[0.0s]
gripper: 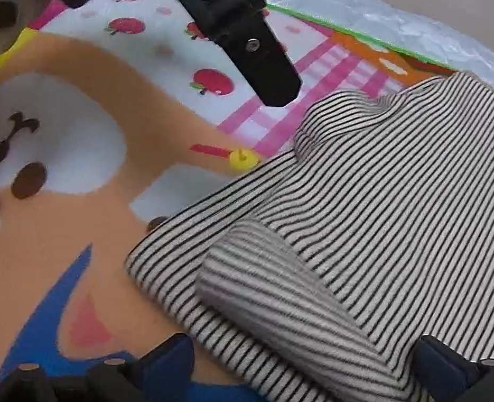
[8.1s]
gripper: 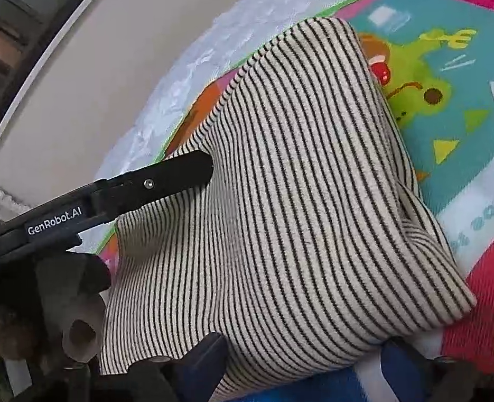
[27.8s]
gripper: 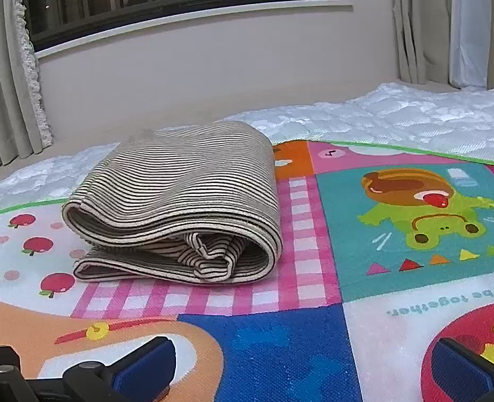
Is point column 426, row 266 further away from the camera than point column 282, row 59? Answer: No.
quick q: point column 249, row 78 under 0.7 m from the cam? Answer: No.
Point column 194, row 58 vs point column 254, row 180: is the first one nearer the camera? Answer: No.
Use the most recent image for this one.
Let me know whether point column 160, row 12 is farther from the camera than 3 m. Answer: No.
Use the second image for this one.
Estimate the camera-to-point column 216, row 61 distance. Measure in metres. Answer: The depth is 0.477 m.
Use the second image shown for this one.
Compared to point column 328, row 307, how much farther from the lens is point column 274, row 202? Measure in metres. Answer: Looks like 0.021 m.
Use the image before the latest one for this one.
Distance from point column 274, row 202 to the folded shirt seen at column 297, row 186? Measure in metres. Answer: The distance is about 0.011 m.
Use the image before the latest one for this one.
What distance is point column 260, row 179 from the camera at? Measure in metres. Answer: I'd estimate 0.152 m.
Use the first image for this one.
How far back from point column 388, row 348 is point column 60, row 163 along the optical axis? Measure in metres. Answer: Around 0.058 m, I think.
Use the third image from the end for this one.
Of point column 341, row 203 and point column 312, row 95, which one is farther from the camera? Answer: That's point column 312, row 95.
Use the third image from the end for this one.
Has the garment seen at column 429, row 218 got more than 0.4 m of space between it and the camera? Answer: No.
